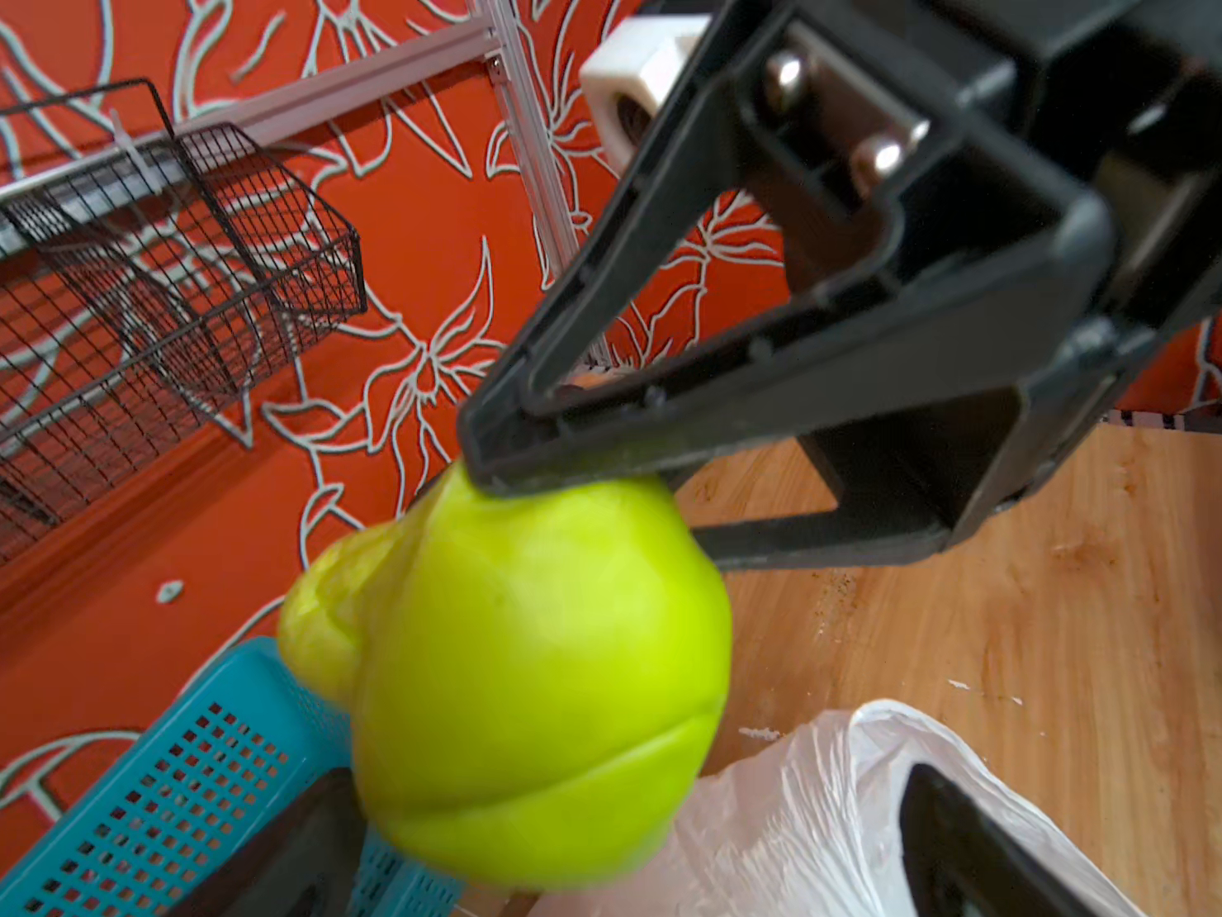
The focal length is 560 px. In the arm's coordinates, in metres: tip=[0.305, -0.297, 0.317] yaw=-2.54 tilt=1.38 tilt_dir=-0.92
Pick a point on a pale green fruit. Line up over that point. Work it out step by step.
Pale green fruit: pixel (512, 634)
Where the gripper would land: (622, 798)
Error right in the image ≈ -0.004 m
Error up in the image ≈ 0.003 m
Image right, in the arm's axes = (cos(yaw), sin(yaw)) = (cos(-2.54), sin(-2.54)) = (-0.824, -0.566)
Image up, in the arm's axes = (-sin(yaw), cos(yaw)) = (0.566, -0.824)
Move = error right × image right + error up × image up = -0.004 × (-0.824, -0.566) + 0.003 × (0.566, -0.824) = (0.005, 0.000) m
Goal = tip + move = (0.305, -0.297) + (0.005, 0.000) = (0.310, -0.297) m
Length of the move = √(0.005² + 0.000²) = 0.005 m
Lined up before moving (within 0.02 m)? 0.005 < 0.02, so yes
